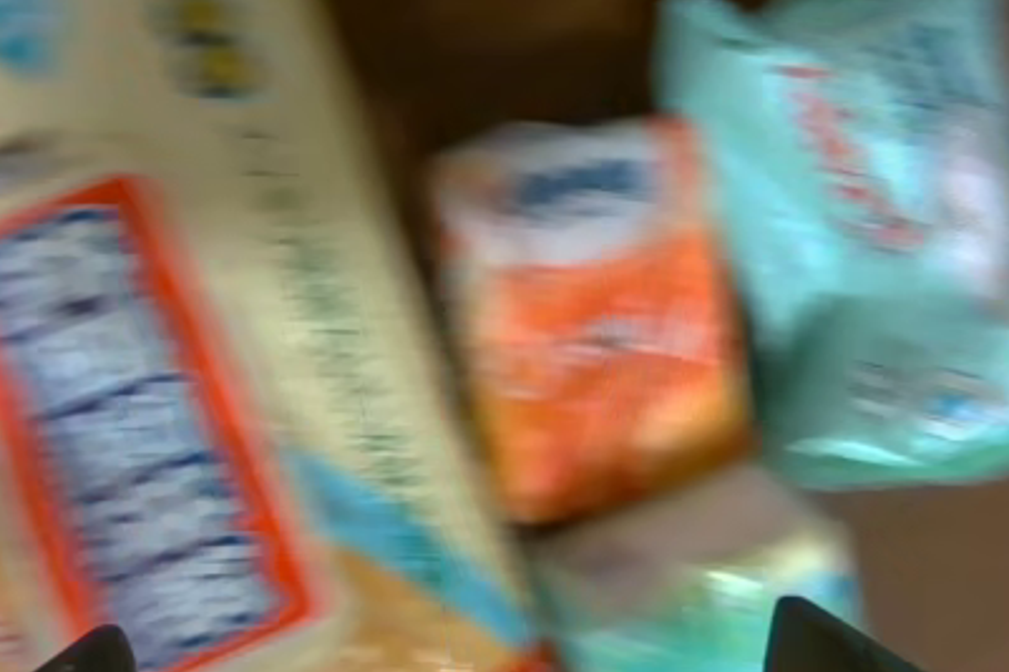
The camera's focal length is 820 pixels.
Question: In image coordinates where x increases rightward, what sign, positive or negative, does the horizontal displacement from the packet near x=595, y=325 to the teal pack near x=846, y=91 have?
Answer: Positive

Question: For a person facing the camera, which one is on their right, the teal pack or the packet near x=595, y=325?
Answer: The packet

